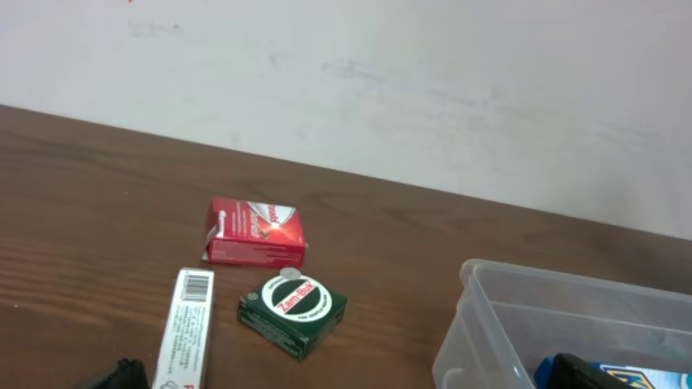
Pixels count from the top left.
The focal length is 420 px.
The red box at (x=254, y=229) measures 3 inches across.
Going straight from the red box at (x=254, y=229) to the white Panadol box at (x=181, y=365) covers 7 inches.
